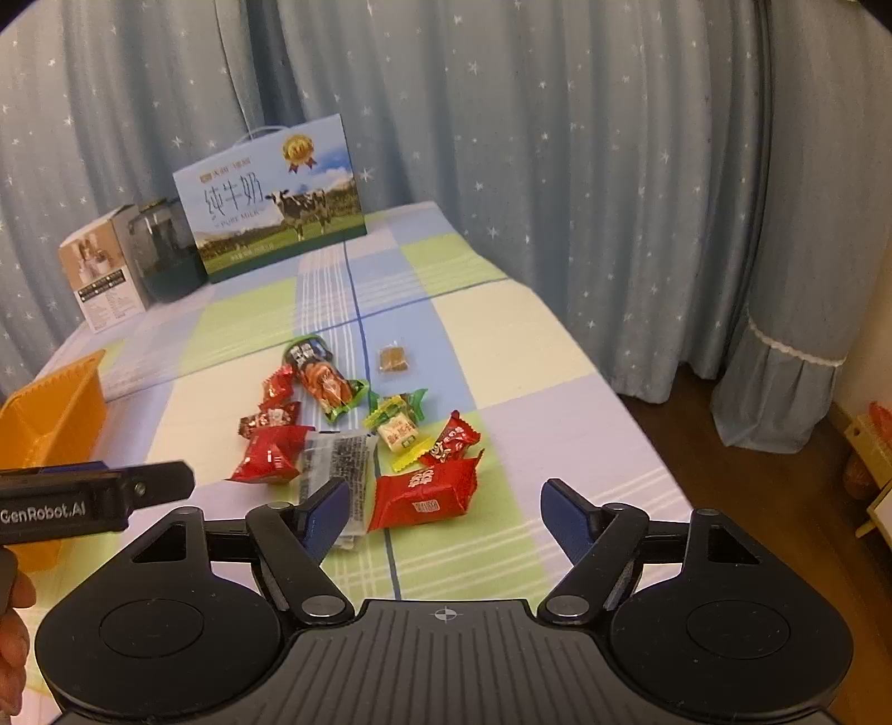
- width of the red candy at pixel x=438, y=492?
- 29 mm
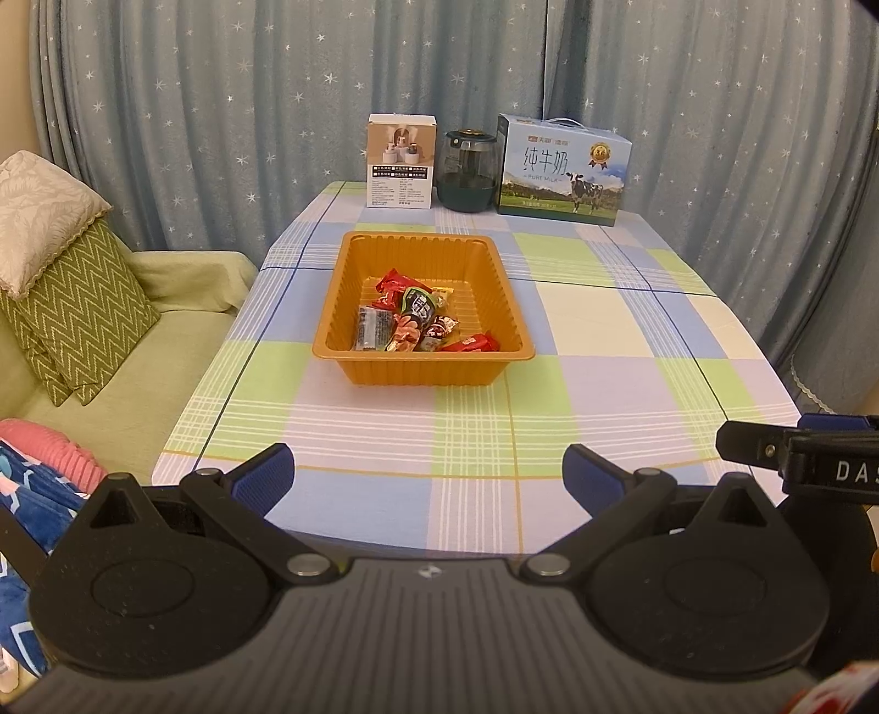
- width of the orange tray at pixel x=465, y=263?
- 217 mm
